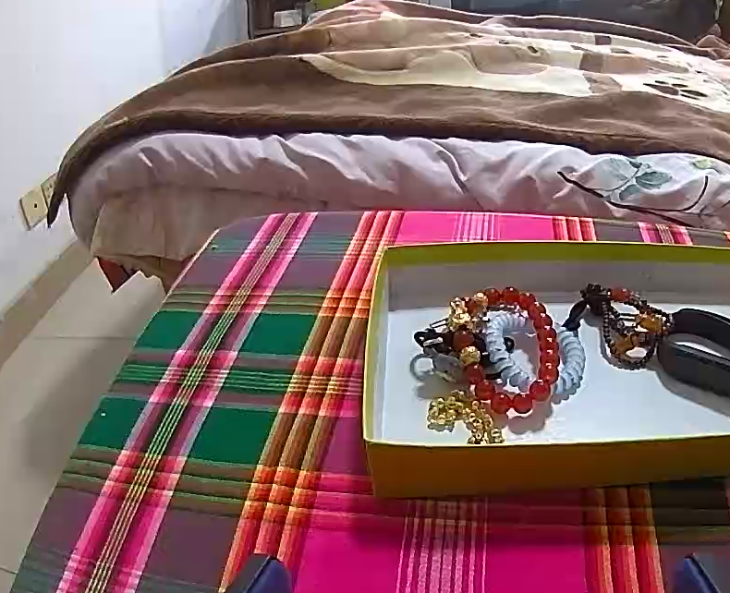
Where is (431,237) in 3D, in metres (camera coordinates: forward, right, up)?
(0.402, 0.046, 0.042)

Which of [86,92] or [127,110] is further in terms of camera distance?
[86,92]

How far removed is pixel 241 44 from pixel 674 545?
108.9cm

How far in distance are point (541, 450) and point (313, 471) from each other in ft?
0.328

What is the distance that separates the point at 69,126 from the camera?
1.457 meters

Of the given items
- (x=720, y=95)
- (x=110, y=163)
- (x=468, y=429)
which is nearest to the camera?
(x=468, y=429)

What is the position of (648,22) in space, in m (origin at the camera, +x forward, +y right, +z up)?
(2.013, 1.108, 1.235)

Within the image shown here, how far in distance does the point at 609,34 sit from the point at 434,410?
72.86 inches

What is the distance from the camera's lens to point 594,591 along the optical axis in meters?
0.175

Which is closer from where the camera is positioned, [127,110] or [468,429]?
[468,429]

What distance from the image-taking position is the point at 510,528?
0.668 feet

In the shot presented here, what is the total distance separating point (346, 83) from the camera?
912 mm

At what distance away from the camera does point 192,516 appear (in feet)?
0.738

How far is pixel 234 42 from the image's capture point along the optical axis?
2341mm

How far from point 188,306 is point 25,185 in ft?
4.243

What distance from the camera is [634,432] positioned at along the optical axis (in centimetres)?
23.2

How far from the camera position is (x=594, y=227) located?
40.1 cm

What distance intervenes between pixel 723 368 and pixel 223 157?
637mm

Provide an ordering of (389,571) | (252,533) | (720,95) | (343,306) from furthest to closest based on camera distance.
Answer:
1. (720,95)
2. (343,306)
3. (252,533)
4. (389,571)

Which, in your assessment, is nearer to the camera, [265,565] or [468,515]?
[265,565]

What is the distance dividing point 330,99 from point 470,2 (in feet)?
6.539

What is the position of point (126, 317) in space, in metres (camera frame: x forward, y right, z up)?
(1.313, -0.590, -0.028)

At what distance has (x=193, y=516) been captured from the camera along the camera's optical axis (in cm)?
22.5
